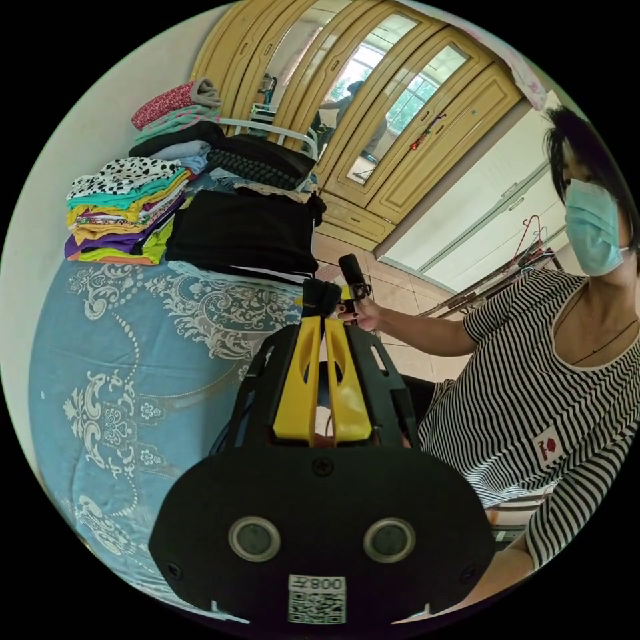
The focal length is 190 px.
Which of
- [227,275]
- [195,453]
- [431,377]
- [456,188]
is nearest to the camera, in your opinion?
[195,453]

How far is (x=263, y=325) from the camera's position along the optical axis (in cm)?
70.3

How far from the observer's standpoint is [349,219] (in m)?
1.92

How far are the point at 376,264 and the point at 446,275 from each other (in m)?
1.38

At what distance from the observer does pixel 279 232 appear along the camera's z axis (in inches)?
27.36

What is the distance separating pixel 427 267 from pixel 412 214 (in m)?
1.00

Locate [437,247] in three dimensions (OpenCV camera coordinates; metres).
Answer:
(1.519, -1.044, 2.105)

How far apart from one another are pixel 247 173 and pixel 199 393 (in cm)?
104.9

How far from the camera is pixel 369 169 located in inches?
53.74

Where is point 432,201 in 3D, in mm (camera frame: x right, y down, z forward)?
(1135, -1290, 1496)

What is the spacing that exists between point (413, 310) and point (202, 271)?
8.059ft

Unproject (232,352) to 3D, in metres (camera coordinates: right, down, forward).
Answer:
(-0.324, 0.094, 0.620)

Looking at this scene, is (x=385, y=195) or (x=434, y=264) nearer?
(x=385, y=195)

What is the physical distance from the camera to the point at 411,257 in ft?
7.64

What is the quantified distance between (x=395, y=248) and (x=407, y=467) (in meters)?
2.54

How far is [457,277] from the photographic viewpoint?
2.70 m

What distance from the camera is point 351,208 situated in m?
1.77

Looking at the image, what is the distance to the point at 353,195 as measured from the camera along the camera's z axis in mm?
1640

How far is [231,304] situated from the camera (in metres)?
0.67

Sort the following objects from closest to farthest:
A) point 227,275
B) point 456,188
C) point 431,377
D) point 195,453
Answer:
point 195,453 < point 227,275 < point 456,188 < point 431,377

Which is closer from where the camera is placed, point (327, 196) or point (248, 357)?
point (248, 357)

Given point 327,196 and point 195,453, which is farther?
point 327,196

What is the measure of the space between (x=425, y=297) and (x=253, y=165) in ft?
9.30
